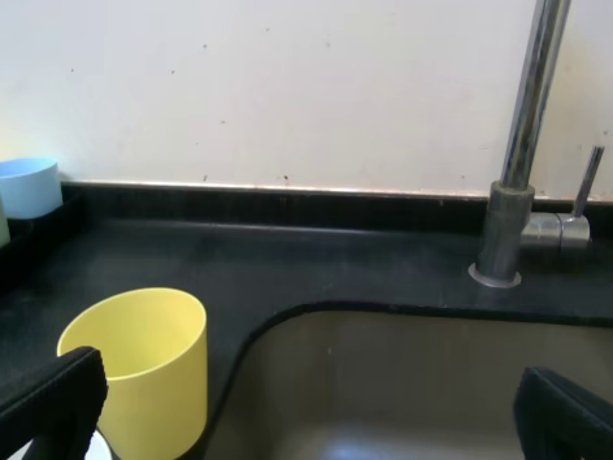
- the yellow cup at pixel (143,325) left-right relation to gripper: Left
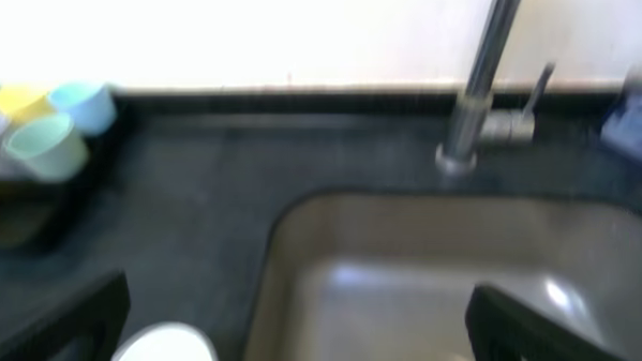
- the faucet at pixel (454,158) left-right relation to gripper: Right
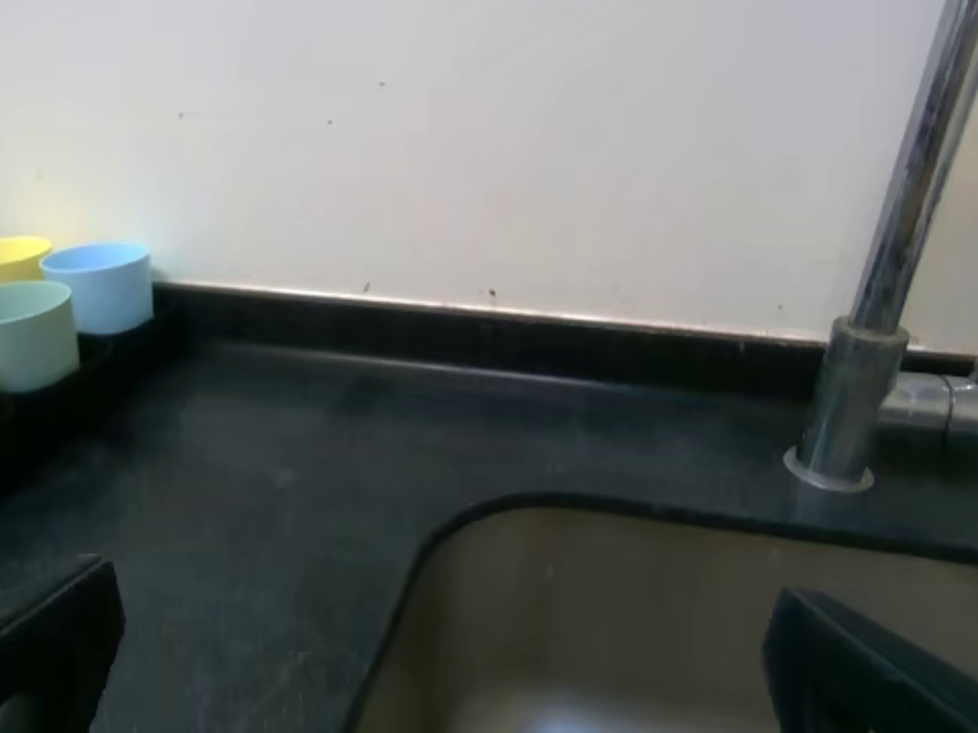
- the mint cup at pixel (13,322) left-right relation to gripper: Left
